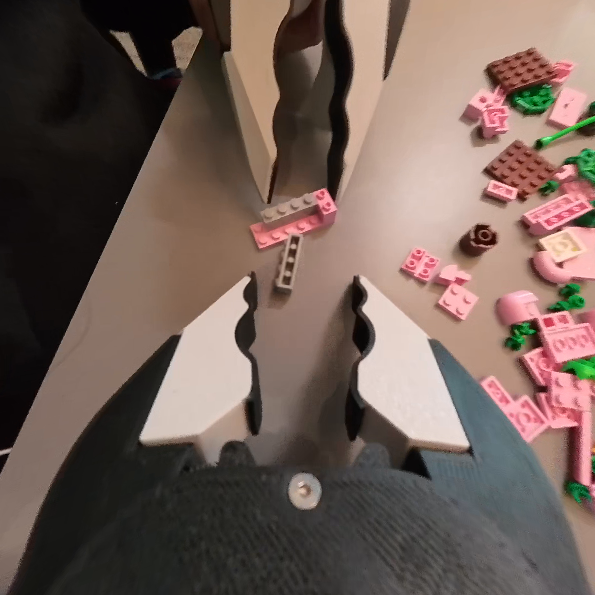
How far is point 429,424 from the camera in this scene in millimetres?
64

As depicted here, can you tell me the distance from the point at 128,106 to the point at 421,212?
20.7cm

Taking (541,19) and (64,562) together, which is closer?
(64,562)

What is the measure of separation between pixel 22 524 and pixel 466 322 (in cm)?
23.6

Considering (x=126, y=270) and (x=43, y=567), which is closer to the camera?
(x=43, y=567)

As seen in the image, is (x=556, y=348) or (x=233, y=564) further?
(x=556, y=348)

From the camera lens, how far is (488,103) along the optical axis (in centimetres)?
18.0

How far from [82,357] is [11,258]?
5.9 centimetres

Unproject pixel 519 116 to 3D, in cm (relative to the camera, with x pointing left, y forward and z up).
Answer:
(-15.2, 18.5, 12.4)

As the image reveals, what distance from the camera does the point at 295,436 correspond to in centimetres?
13.4

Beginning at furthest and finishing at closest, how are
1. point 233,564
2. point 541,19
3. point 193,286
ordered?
1. point 541,19
2. point 193,286
3. point 233,564

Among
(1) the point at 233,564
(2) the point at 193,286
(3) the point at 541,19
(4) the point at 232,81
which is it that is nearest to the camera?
(1) the point at 233,564

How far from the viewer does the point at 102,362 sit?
0.147m

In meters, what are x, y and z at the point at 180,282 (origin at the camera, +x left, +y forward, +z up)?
(0.066, 0.158, 0.009)

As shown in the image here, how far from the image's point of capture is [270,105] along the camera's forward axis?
13.0 cm

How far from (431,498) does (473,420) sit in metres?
0.026

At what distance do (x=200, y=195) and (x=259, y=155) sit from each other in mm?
54

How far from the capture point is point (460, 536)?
4.3cm

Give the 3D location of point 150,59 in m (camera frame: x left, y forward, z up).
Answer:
(0.182, 0.351, 0.295)

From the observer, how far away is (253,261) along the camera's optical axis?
16.1cm

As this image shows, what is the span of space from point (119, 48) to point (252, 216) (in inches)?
7.32

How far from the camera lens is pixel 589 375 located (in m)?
0.123

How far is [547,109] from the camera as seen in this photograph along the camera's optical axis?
0.609ft
